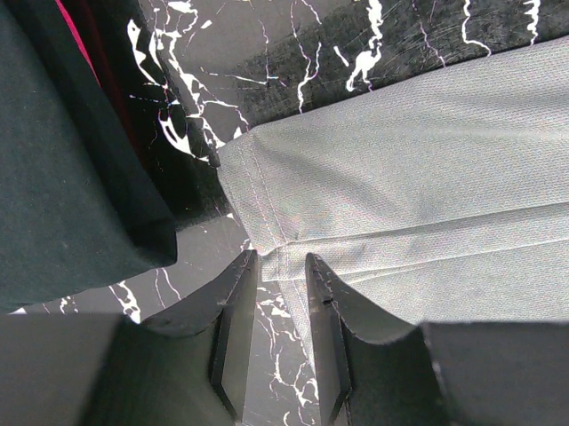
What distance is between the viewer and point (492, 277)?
0.196 m

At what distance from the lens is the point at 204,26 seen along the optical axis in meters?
0.183

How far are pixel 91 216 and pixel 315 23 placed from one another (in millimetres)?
145

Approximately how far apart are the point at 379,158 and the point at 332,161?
0.024 meters

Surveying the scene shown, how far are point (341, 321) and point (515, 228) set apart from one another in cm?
14.8

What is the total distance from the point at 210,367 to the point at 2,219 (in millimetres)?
191

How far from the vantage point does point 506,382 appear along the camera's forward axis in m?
0.031

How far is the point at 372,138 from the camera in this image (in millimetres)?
178

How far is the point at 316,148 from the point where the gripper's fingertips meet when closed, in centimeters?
6.7

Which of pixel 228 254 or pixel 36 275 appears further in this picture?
pixel 228 254

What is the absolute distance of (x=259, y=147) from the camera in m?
0.183

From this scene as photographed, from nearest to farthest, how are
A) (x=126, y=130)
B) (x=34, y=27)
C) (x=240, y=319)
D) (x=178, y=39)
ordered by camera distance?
(x=240, y=319)
(x=34, y=27)
(x=178, y=39)
(x=126, y=130)

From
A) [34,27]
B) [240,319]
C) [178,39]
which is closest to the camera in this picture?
[240,319]

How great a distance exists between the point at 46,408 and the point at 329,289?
7.7cm

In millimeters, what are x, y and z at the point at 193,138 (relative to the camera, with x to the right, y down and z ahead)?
(-55, -47, 208)

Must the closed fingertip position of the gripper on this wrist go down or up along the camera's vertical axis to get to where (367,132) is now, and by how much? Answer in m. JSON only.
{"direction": "up", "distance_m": 0.062}

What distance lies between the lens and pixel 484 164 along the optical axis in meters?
0.174

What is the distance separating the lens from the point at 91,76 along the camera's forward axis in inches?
7.10

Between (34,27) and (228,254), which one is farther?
(228,254)

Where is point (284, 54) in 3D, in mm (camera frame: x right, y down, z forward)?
(-1, -84, 179)

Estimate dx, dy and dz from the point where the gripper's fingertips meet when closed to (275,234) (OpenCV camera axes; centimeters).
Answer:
(-0.4, -0.9, 4.0)

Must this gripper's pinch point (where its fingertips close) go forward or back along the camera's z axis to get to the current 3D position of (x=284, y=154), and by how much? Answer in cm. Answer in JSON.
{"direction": "forward", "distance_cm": 3.4}

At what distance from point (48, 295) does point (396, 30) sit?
240 millimetres

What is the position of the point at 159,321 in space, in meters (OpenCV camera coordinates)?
(-0.026, 0.022, 0.072)

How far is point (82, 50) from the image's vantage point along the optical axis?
0.605 ft

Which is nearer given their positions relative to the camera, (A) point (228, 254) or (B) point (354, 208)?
(B) point (354, 208)

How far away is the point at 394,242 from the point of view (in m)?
0.192
